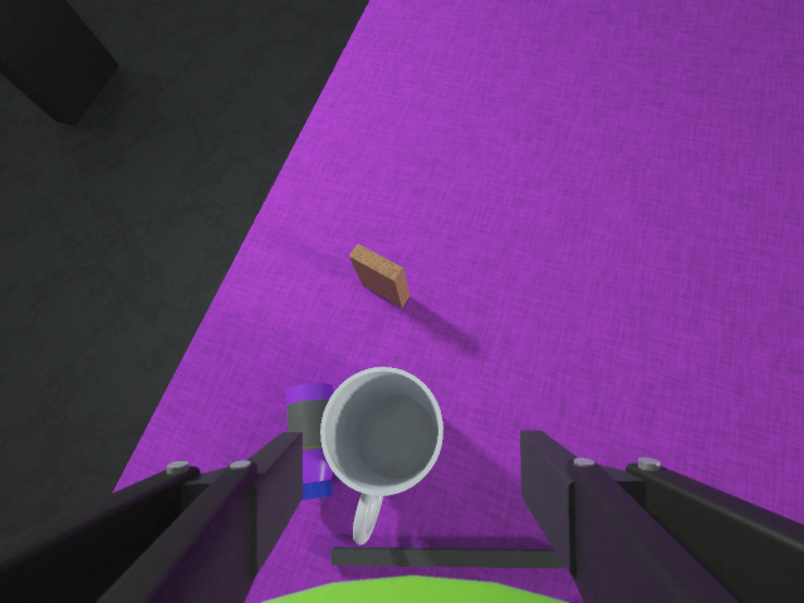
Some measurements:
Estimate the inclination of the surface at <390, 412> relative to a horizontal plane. around 0 degrees
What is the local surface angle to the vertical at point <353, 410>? around 3 degrees
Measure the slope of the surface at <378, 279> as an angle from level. around 89 degrees
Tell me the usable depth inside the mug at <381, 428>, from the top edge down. around 100 mm
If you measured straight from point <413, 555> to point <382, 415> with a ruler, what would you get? around 123 mm
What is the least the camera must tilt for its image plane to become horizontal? around 21 degrees
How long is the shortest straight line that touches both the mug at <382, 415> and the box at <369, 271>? around 86 mm
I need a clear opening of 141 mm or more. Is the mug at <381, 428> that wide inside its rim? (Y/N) N
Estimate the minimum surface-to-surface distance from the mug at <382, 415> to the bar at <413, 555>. around 27 mm
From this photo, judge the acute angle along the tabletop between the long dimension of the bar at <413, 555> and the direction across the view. around 0 degrees
